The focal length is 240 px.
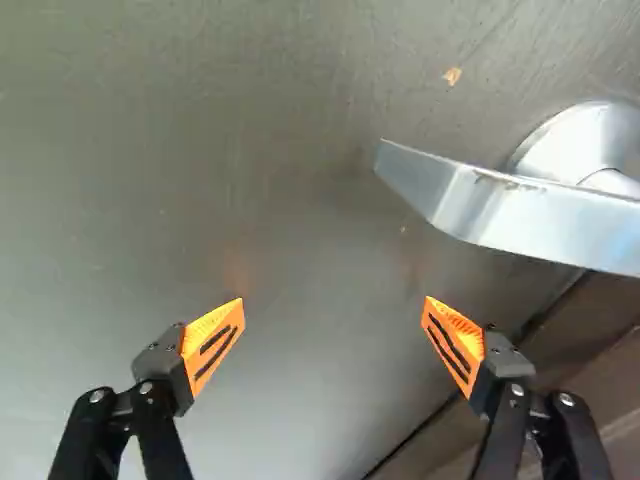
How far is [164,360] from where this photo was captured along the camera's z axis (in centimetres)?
11.0

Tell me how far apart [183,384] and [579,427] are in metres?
0.17

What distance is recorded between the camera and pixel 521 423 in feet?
0.30

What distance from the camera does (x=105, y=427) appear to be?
0.311 ft

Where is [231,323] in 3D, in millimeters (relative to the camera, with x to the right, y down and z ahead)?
(-64, 49, 158)

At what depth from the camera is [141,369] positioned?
10.6 centimetres

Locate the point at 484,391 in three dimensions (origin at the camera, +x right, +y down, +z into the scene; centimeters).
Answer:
(7.5, 6.8, 11.4)

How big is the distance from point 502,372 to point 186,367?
0.495 feet

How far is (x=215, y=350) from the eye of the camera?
0.14 metres

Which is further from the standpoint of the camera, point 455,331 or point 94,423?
point 455,331

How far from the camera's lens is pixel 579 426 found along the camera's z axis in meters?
0.09

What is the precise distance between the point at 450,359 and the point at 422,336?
0.227 feet

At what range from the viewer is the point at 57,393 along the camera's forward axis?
19.1cm

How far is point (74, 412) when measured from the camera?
0.304ft

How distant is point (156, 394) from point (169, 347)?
0.071 ft

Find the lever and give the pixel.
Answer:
(530,215)
